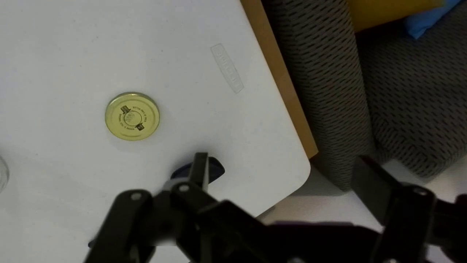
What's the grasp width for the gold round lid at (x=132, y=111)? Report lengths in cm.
7cm

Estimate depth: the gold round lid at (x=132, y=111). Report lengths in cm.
35cm

